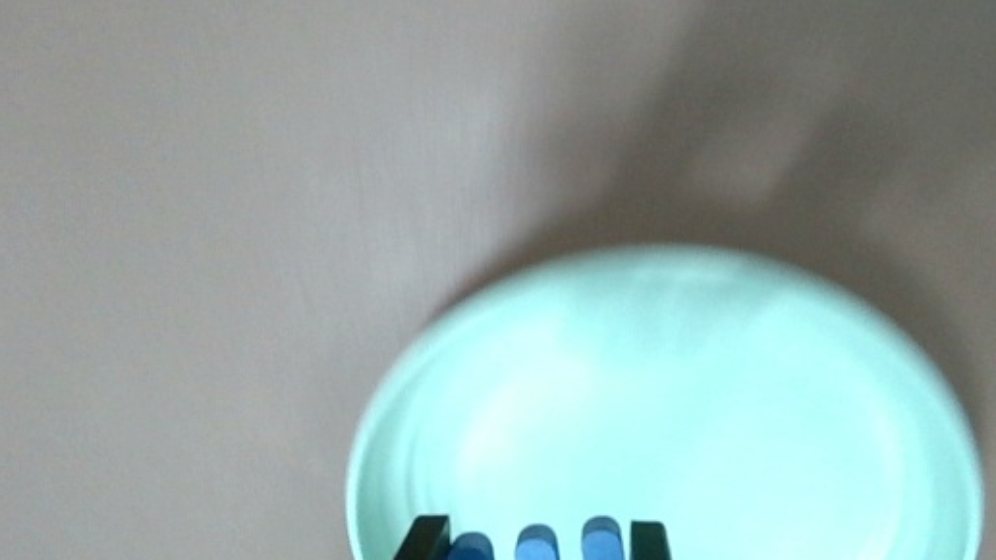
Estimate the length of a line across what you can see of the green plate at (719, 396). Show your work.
True size ≈ 18.0 cm
Edges: (379, 390), (980, 485)
Size in pixels = √((980 − 379)² + (485 − 390)²) = 608 px
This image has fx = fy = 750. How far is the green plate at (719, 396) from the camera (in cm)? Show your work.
Distance from the camera = focal length × true size ÷ size in pixels = 750 × 18.0 ÷ 608 = 22.2 cm
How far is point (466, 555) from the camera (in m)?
0.151
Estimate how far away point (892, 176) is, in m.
0.211
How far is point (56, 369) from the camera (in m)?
0.257
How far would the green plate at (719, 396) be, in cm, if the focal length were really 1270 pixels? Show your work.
Distance from the camera = focal length × true size ÷ size in pixels = 1270 × 18.0 ÷ 608 = 37.6 cm
